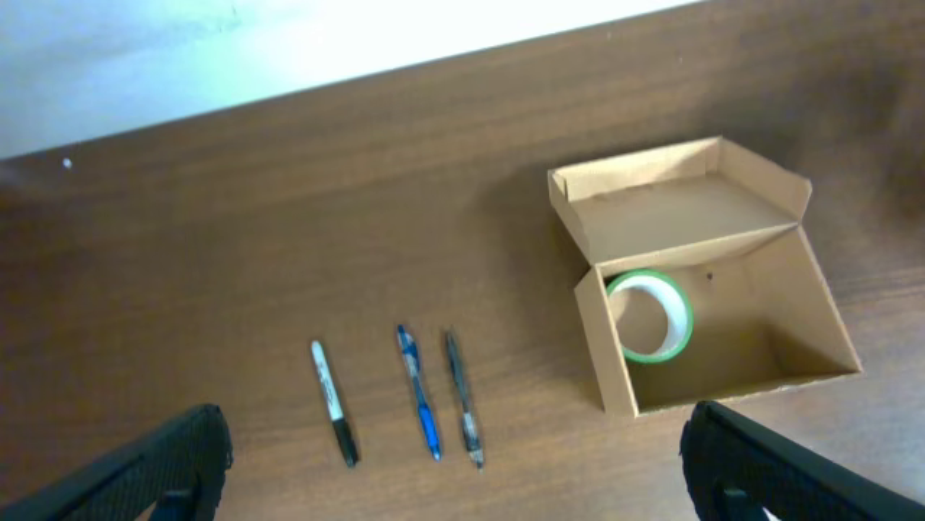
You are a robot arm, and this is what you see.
**If some code reports x(the green tape roll at (646, 281)) > x(the blue pen at (406, 340)) for this photo, which way across the image, right or left, does its x-axis run?**
right

**Which side of the green tape roll at (646, 281) needs a block so the blue pen at (406, 340) can't slide sideways into it, right or left, from the camera's view?**
left

**If you pan a magnifier upward starting at the photo's bottom edge, which of the black marker at (341, 429) or the blue pen at (406, 340) does it pass over first?**
the black marker

**Reading the photo as a north-up map, which of the green tape roll at (646, 281) or the black marker at (341, 429) would you reach first when walking in from its southern edge?**
the black marker

